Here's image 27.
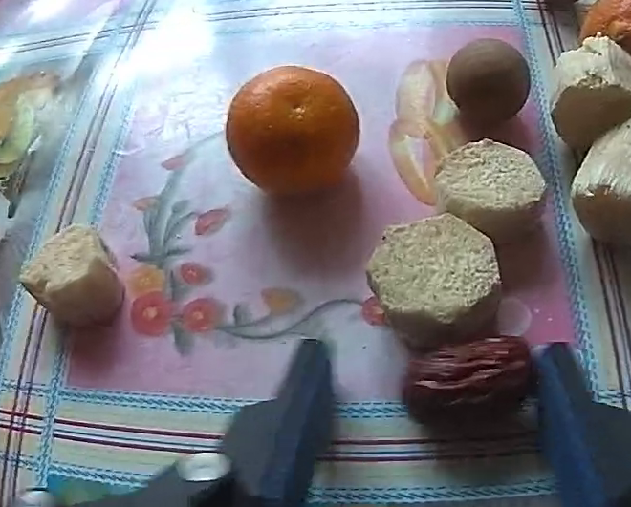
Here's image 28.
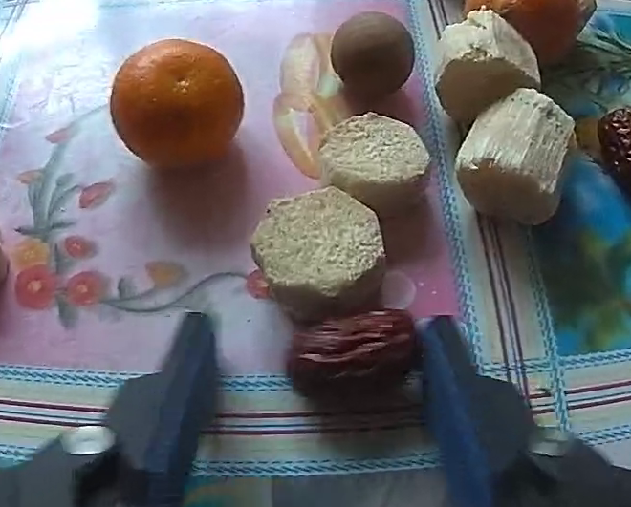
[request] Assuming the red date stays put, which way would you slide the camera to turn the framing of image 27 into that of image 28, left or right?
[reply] right
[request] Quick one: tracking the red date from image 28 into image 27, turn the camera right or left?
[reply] right
